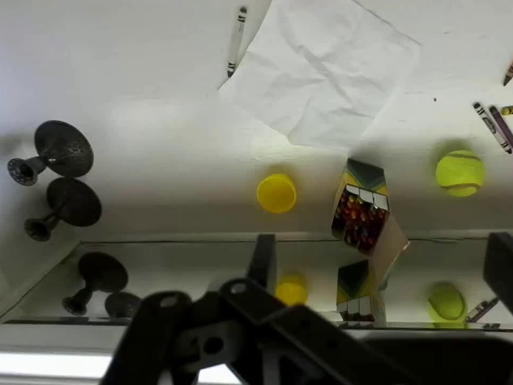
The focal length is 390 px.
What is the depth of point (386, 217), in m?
0.477
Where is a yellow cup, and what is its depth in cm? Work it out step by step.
Pixel: (276, 193)
Endpoints: (256, 193), (296, 193)
Span in the image = 296 - 256 = 40 px
Physical span ≈ 6.1 cm
Distance from the camera = focal length * physical span / span in the image = 390 * 6.1 / 40 = 59.5 cm
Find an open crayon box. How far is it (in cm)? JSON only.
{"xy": [362, 211], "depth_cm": 49.7}
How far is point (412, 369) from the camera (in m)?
0.080
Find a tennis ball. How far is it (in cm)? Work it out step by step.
Pixel: (460, 173)
Endpoints: (460, 150), (460, 197)
Span in the image = 197 - 150 = 47 px
Physical span ≈ 6.2 cm
Distance from the camera = focal length * physical span / span in the image = 390 * 6.2 / 47 = 51.4 cm
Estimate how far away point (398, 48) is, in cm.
50.2
